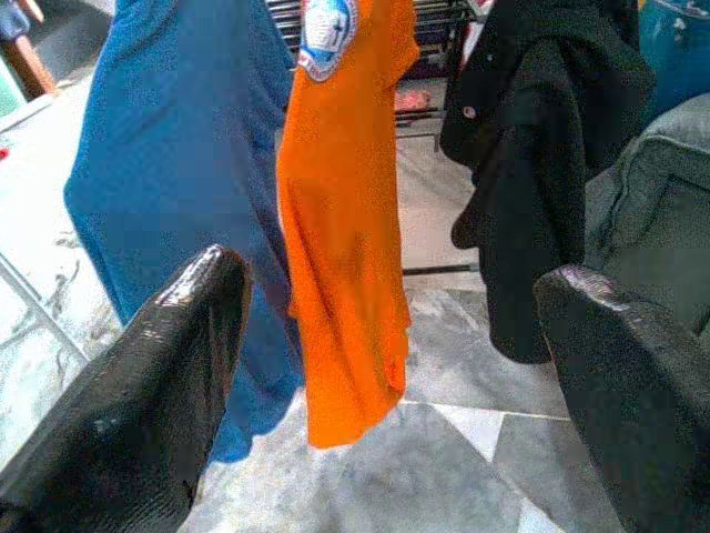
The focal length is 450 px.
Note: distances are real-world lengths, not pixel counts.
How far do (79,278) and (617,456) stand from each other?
1.37 metres

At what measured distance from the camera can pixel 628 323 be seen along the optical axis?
0.07 m

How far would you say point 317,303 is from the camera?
0.38 meters

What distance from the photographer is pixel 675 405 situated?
6.1 cm

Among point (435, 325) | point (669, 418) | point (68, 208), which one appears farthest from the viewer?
point (435, 325)

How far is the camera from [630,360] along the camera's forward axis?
6.9 cm

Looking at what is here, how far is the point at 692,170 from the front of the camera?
0.52 metres

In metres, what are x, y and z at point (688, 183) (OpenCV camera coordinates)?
(0.393, -0.090, 0.528)

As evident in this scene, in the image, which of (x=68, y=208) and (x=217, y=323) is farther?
(x=68, y=208)

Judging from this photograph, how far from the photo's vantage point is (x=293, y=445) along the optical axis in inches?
32.14

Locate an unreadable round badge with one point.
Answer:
(330,32)

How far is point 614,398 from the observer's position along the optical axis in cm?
7.3

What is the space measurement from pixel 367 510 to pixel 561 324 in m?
0.75

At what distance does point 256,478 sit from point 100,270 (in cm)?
59.0

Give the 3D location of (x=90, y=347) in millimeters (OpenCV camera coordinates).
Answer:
(-599, 197, 1027)

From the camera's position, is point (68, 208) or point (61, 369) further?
point (61, 369)

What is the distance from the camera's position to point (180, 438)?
0.07m

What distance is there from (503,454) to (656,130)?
54.7 cm
